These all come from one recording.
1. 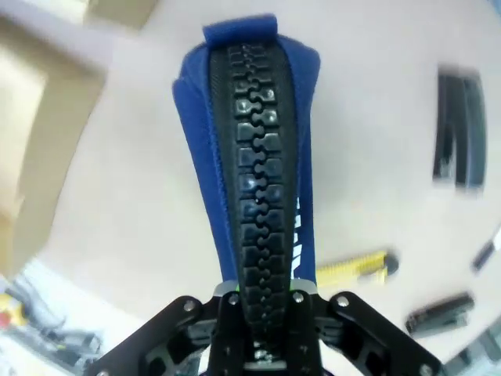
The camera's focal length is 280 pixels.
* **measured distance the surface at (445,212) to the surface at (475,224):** 6.4 cm
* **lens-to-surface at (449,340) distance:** 36.4 cm
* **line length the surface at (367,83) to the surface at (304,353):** 21.3 cm
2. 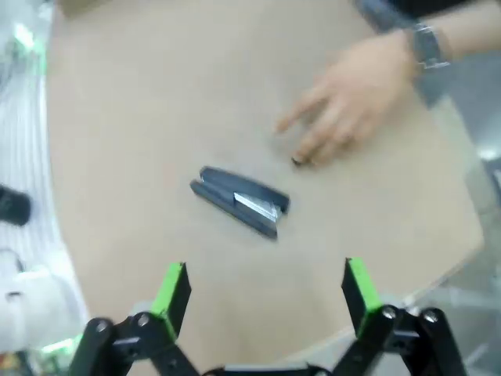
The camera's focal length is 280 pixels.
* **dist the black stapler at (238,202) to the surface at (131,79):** 27.1 cm
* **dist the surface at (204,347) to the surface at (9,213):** 49.7 cm
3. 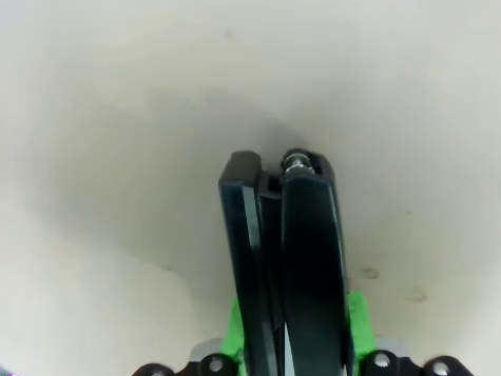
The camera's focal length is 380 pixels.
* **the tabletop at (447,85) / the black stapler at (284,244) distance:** 8.1 cm
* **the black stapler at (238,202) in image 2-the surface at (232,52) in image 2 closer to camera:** the black stapler at (238,202) in image 2
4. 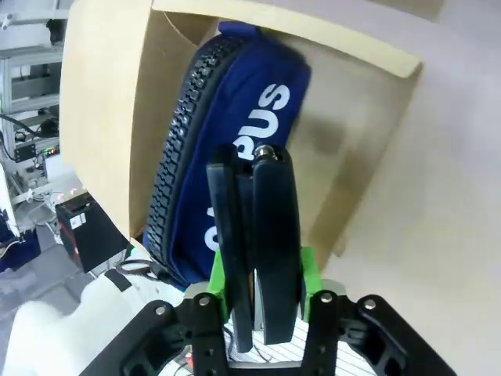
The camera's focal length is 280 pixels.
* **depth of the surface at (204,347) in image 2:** 31.8 cm
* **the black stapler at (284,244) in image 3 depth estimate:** 11.0 cm
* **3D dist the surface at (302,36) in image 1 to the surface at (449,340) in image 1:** 52.7 cm
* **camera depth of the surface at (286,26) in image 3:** 12.4 cm
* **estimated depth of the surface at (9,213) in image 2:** 44.4 cm
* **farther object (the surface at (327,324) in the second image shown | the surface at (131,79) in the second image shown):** the surface at (131,79) in the second image shown
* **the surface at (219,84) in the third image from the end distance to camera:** 39.5 cm
